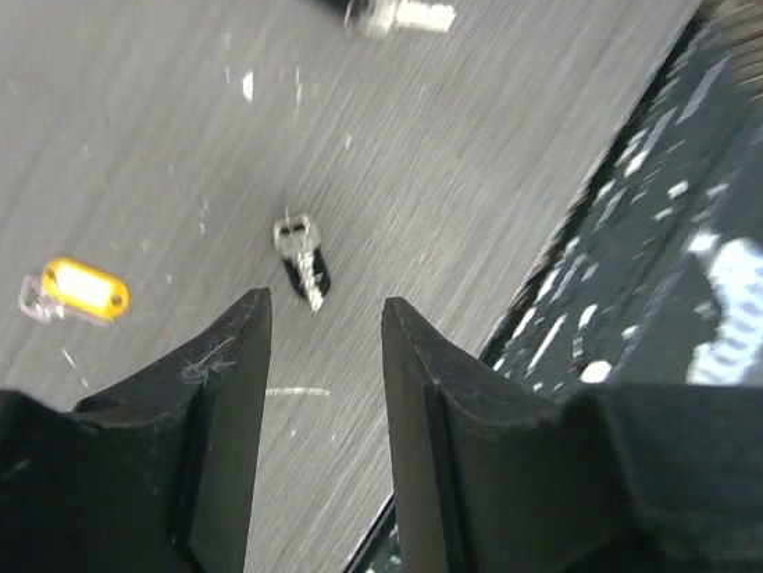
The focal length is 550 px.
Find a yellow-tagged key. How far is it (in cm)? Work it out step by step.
Location: (84, 288)
Opposite edges: (42, 272), (127, 306)
Apparent span = sqrt((127 - 42)**2 + (306 - 272)**2) = 92 px
Actual span ~ 5.1 cm
Depth = focal length * actual span / apparent span = 550 * 5.1 / 92 = 30.5 cm
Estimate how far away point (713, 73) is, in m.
0.304
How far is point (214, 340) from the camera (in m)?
0.104
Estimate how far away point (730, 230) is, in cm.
30.7
